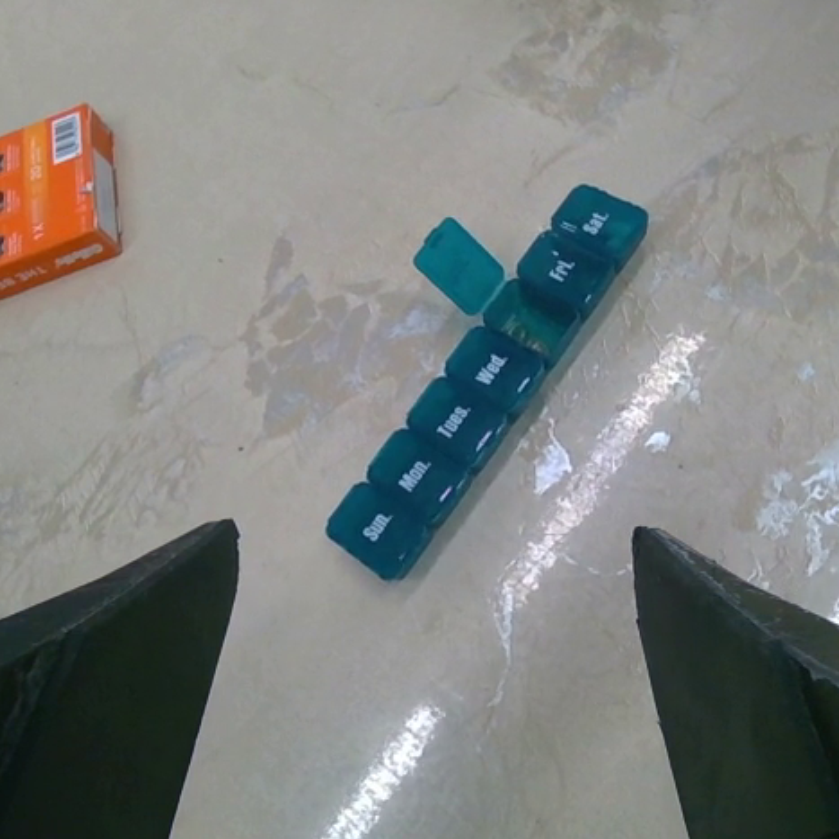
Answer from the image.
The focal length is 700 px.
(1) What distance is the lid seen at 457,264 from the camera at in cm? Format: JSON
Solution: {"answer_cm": 31.0}
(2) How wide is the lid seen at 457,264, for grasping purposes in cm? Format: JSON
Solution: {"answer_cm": 2.6}
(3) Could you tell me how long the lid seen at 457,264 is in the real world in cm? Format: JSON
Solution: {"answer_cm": 4.0}
